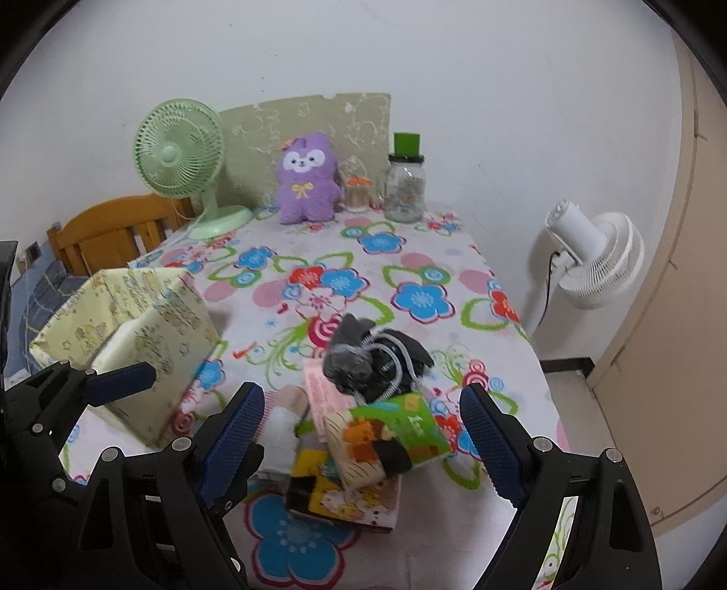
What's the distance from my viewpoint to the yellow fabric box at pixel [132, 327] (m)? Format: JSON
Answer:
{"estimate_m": 0.169}
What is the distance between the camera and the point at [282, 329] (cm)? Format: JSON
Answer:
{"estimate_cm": 31.2}
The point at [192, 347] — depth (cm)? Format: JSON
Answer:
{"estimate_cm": 24.6}
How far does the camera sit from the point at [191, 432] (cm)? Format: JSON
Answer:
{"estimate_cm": 20.4}
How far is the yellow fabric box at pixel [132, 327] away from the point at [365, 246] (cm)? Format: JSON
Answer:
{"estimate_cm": 37.3}
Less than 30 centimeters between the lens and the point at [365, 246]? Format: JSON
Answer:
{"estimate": false}
